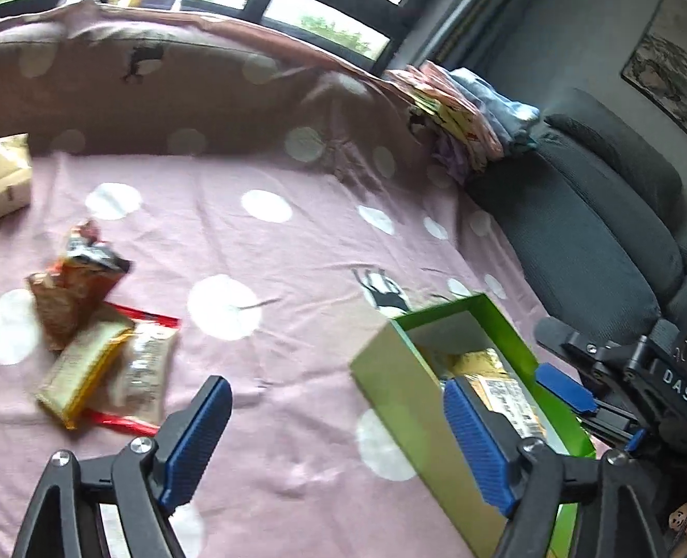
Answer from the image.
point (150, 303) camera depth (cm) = 23.0
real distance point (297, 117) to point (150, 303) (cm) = 42.4
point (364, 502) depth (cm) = 19.1
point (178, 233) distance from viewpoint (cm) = 29.9
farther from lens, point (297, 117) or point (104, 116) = point (297, 117)
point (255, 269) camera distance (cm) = 31.7
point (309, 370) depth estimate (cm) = 26.1
